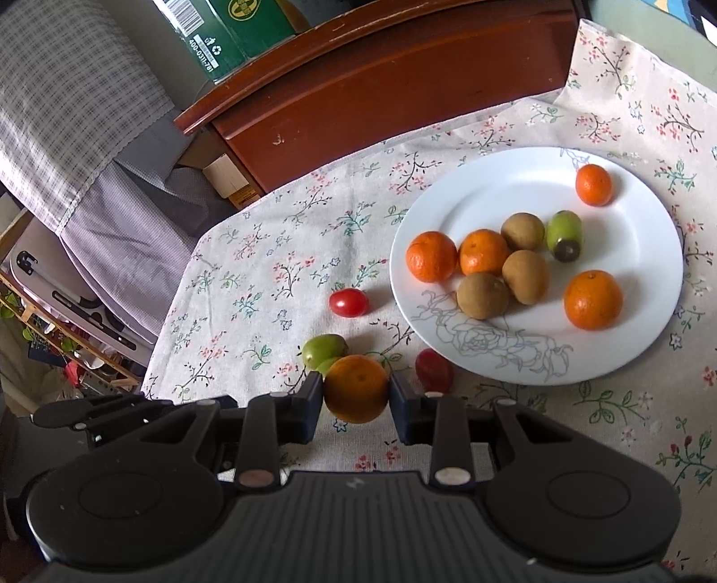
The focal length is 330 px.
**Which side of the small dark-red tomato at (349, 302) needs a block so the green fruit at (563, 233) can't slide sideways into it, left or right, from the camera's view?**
Right.

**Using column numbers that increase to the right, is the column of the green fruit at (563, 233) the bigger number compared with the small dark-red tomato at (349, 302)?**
Yes.

